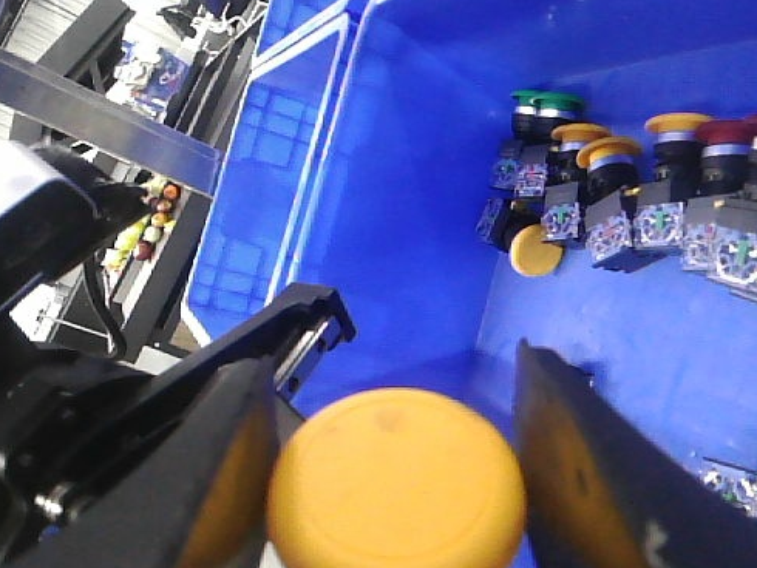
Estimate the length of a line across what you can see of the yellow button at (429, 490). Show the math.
True span ≈ 3.2 cm
Edges: (269, 490), (522, 490)
Span in pixels = 522 - 269 = 253 px
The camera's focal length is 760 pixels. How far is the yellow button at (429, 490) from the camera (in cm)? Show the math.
Depth = focal length * true span / span in pixels = 760 * 3.2 / 253 = 9.6 cm
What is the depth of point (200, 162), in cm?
110.5
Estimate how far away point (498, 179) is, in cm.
59.1
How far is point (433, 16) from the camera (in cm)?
48.5
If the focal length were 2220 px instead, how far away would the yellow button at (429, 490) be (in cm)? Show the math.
Depth = focal length * true span / span in pixels = 2220 * 3.2 / 253 = 28.1 cm
